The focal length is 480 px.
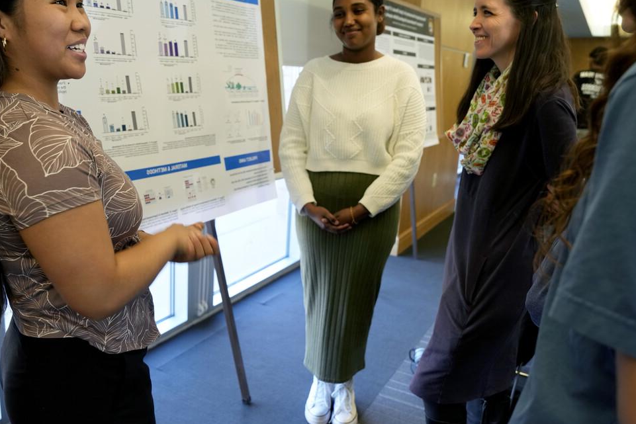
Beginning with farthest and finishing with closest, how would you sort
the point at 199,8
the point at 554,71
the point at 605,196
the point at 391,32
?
the point at 391,32 > the point at 199,8 > the point at 554,71 > the point at 605,196

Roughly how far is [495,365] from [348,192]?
76 centimetres

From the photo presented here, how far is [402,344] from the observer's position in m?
2.57

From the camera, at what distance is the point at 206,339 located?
257 cm

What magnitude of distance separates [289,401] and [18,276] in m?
1.47

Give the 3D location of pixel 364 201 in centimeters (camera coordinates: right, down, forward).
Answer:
(17, -4, 172)

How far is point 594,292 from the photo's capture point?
1.33ft

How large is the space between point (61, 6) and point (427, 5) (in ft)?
11.7

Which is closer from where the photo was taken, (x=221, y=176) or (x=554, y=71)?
(x=554, y=71)

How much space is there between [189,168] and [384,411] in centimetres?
130

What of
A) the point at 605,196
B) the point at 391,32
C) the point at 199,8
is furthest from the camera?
the point at 391,32

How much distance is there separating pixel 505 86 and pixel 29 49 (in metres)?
1.11

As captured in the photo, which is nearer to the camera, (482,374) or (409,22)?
(482,374)

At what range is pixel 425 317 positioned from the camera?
9.45ft

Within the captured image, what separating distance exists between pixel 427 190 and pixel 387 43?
6.11ft

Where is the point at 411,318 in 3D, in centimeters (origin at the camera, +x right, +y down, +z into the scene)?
(55, 63, 286)

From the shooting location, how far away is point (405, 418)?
78.8 inches

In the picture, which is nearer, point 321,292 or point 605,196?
point 605,196

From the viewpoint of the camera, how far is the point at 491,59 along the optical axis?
1.44 meters

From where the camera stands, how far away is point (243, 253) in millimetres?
3227

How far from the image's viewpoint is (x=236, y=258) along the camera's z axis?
317 centimetres

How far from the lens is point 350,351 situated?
1871mm

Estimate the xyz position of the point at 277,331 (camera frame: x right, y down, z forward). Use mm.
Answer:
(-227, 666, 2684)
